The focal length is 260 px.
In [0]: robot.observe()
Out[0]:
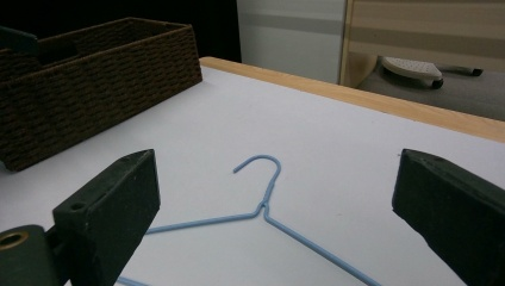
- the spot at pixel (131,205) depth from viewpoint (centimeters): 7.4
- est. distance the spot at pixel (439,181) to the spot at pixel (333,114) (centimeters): 36.0
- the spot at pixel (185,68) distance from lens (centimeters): 53.9
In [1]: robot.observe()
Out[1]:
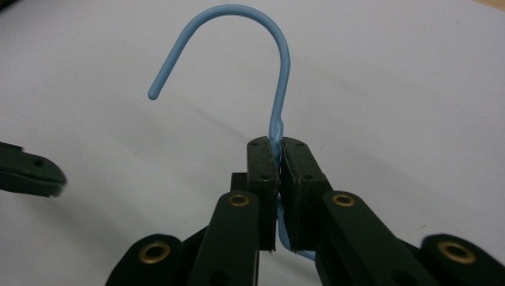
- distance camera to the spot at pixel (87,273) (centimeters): 14.9
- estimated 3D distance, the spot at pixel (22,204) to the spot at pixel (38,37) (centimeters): 15.5
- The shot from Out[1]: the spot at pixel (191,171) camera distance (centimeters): 17.3
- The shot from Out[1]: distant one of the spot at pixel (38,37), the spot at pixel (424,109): spot at pixel (38,37)
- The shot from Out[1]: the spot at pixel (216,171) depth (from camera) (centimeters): 17.2
